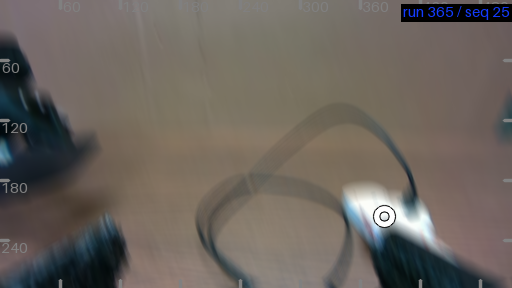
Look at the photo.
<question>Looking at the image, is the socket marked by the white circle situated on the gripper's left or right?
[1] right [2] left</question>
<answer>[1] right</answer>
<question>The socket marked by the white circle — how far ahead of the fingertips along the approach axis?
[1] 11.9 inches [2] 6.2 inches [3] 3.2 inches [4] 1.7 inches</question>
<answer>[2] 6.2 inches</answer>
